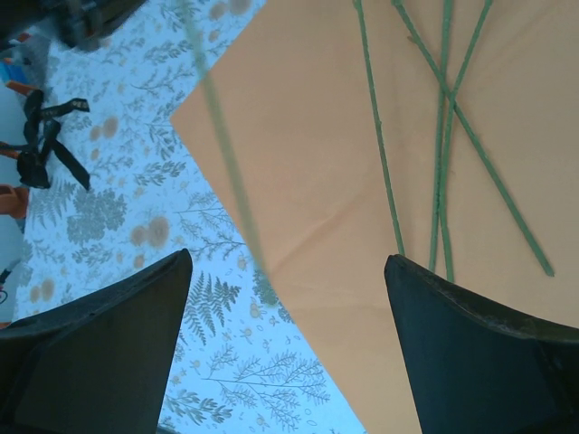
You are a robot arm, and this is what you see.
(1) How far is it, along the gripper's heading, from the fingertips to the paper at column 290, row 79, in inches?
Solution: 12.8
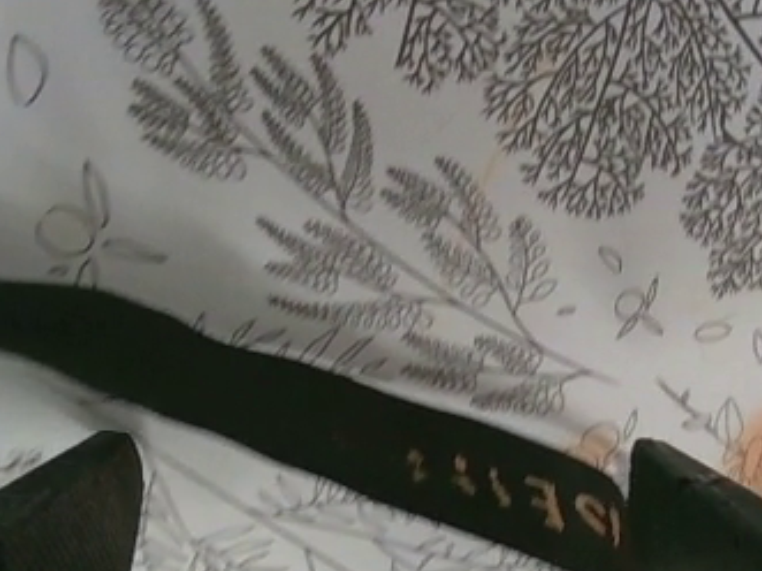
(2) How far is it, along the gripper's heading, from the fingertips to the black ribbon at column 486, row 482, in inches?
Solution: 0.4
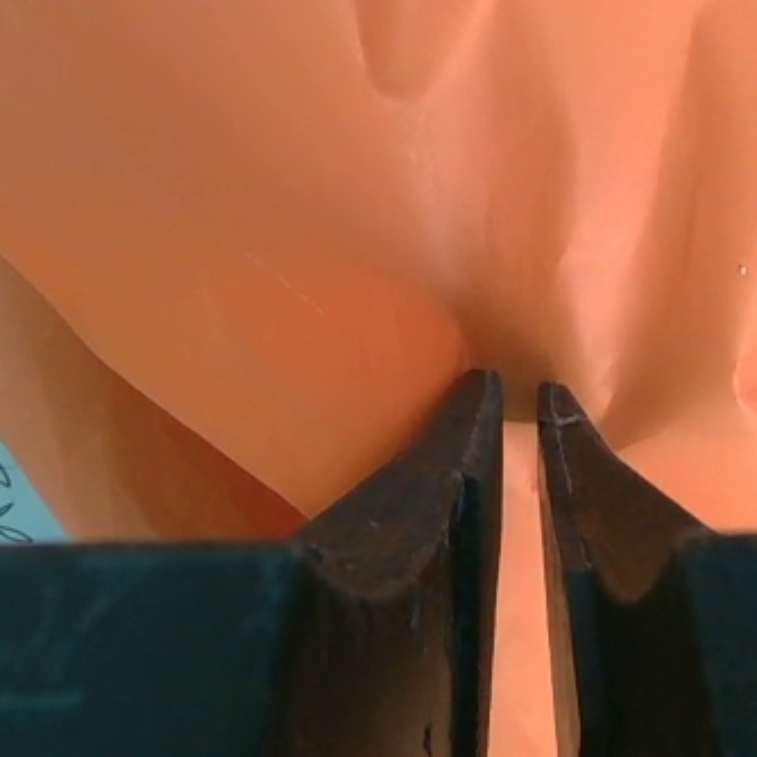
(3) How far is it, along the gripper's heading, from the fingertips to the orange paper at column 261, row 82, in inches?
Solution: 0.6
